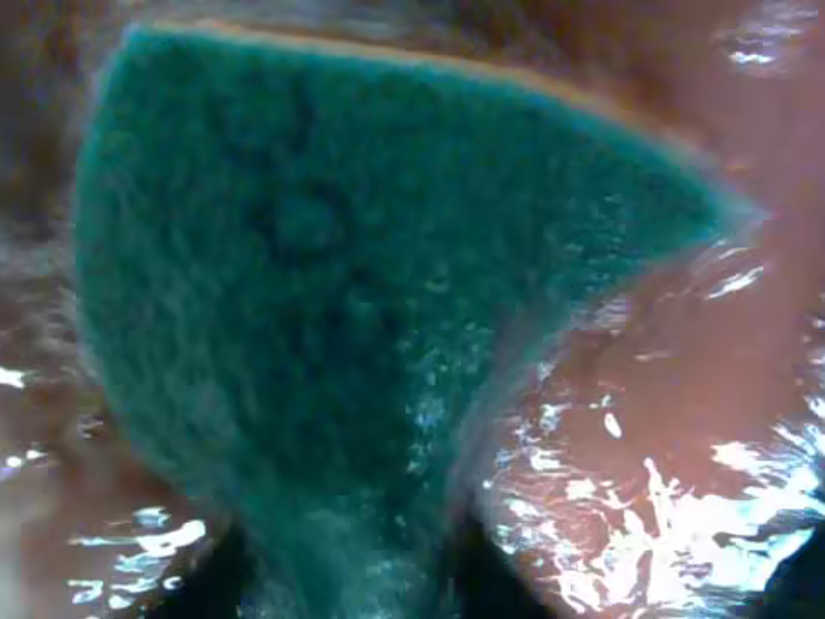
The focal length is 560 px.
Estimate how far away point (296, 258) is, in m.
0.074
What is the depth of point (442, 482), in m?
0.085
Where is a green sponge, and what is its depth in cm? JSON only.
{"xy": [344, 200], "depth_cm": 7.2}
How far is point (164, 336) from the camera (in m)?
0.079
